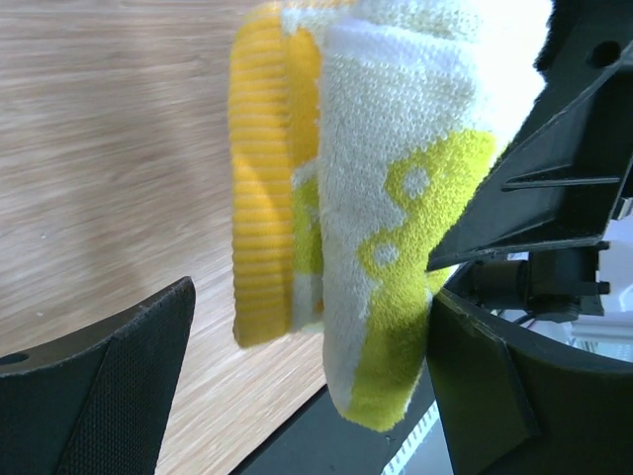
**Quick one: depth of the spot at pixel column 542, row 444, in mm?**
71 millimetres

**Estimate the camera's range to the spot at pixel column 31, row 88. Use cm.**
21.8 centimetres

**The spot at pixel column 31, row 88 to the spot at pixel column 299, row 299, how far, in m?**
0.211 metres

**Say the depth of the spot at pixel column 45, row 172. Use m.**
0.218 metres

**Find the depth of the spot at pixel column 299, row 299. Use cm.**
12.3 centimetres

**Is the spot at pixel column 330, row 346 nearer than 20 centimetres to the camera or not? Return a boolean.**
true

